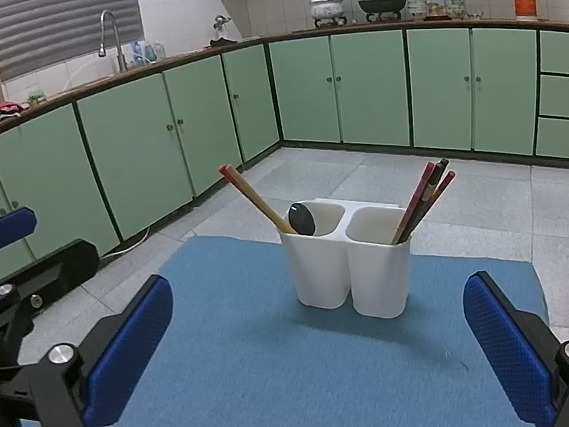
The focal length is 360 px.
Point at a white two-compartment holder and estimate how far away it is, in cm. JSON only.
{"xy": [352, 256], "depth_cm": 38.4}
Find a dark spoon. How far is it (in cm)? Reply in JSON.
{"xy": [299, 216], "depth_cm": 44.7}
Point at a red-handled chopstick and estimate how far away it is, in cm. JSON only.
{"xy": [424, 181], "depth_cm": 30.0}
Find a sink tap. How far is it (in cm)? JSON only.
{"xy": [122, 63], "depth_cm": 179.6}
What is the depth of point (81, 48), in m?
1.68
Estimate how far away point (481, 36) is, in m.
1.66
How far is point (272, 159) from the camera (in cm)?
240.3
